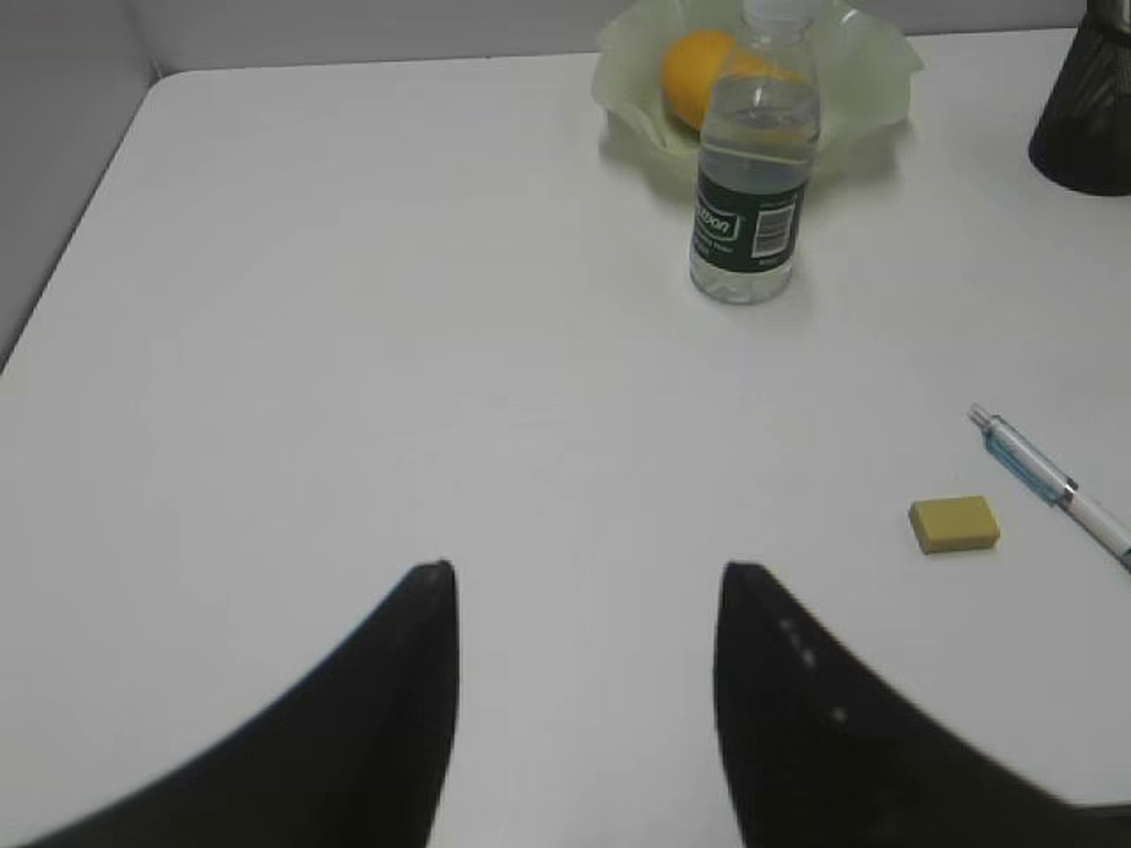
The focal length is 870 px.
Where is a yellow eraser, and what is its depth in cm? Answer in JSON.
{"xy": [951, 522], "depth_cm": 38.7}
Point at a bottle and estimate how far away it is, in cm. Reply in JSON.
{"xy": [760, 133], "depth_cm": 42.2}
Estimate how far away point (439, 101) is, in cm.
64.4
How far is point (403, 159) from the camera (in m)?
0.599
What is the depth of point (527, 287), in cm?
51.0
